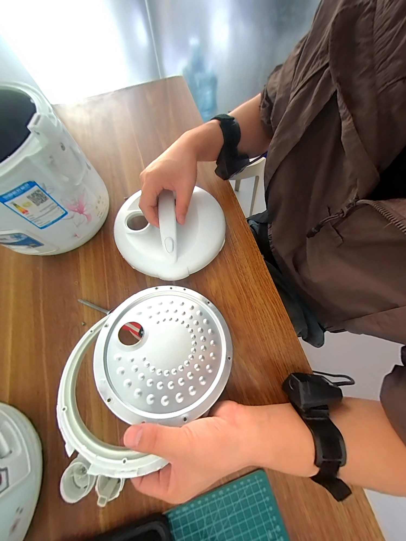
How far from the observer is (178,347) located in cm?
26.3

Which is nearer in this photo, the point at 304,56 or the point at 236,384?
the point at 304,56

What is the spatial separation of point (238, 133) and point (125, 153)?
0.963ft

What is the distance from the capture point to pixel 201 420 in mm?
206

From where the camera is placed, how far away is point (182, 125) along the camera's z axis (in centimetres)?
50.1

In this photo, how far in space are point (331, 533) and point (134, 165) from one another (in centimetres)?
70.0

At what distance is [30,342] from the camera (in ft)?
1.04

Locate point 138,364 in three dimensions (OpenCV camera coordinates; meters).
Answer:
(-0.085, 0.124, 0.242)

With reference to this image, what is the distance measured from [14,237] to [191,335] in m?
0.30

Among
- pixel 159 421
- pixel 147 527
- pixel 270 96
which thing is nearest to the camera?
pixel 159 421

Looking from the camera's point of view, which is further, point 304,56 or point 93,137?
point 93,137

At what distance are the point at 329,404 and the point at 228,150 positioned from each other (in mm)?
421

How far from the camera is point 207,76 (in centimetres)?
112.4

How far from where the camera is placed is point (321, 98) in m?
0.20

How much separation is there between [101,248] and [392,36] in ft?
1.41

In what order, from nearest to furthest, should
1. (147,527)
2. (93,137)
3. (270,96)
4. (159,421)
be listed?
(159,421)
(147,527)
(270,96)
(93,137)

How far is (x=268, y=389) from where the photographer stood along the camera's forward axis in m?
0.28

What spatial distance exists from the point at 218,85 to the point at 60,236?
4.718 feet

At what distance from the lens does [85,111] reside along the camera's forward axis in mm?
516

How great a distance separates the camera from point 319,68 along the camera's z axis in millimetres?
192

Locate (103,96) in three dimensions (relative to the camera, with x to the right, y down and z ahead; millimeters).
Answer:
(-294, -514, 543)

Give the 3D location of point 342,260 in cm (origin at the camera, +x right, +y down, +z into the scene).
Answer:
(18.6, -1.3, 24.4)

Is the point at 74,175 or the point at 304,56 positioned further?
the point at 74,175
